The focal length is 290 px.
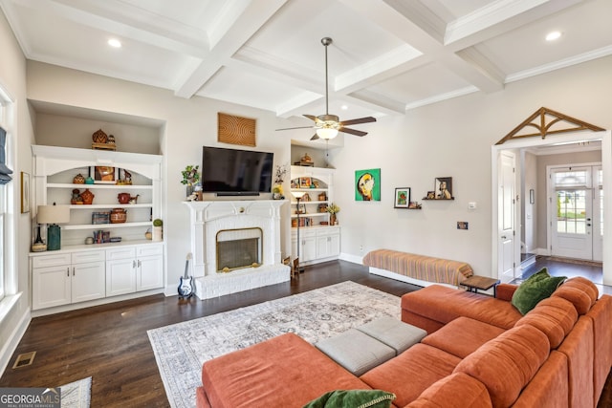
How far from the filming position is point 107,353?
2.98 metres

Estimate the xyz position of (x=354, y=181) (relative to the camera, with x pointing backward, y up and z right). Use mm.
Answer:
(-6828, 538, 1131)

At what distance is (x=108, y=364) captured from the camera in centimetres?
278

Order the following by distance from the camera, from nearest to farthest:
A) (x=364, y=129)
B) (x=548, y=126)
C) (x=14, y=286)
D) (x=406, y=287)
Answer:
(x=14, y=286) < (x=548, y=126) < (x=406, y=287) < (x=364, y=129)

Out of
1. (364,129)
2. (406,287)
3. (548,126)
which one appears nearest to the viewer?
(548,126)

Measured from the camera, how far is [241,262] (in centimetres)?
538

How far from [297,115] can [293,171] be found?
1381 mm

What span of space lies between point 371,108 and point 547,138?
2.61 m

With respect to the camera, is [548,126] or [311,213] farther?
[311,213]

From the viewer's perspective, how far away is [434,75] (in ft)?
13.9

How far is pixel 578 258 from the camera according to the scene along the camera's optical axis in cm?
699

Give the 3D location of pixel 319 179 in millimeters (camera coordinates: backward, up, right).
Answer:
(-7176, 612, 341)

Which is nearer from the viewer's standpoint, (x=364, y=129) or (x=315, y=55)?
(x=315, y=55)

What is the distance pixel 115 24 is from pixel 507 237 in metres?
6.05

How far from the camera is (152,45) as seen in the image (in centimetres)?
338

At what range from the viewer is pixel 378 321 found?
2.66 metres

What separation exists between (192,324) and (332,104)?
13.7 feet

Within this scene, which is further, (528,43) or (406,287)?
(406,287)

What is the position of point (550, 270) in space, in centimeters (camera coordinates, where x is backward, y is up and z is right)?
(-602, -138, 505)

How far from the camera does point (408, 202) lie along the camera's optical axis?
5715 millimetres

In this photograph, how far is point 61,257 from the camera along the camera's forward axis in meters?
3.94

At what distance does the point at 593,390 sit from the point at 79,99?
605cm

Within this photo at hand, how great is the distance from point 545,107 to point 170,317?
582cm
